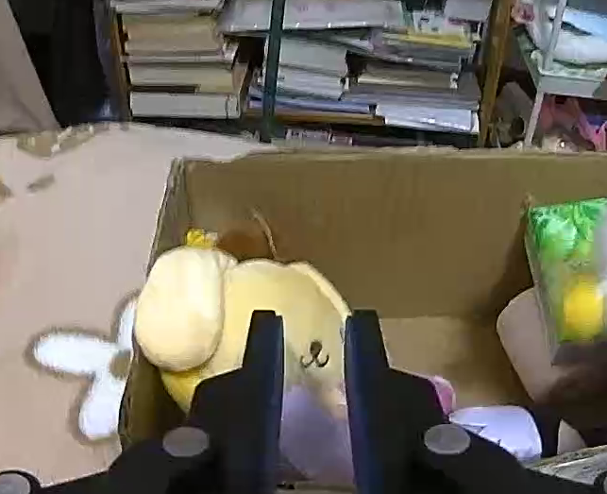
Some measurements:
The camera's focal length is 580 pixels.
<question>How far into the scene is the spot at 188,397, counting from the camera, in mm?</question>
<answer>179 mm</answer>
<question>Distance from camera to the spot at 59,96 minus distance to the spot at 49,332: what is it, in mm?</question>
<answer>720 mm</answer>
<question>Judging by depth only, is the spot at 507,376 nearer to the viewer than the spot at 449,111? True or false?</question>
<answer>True</answer>
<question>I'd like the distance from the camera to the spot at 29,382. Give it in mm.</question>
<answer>281 mm</answer>
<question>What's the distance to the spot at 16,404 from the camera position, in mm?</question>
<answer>270 mm</answer>
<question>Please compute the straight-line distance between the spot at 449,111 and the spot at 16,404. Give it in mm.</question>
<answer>920 mm</answer>
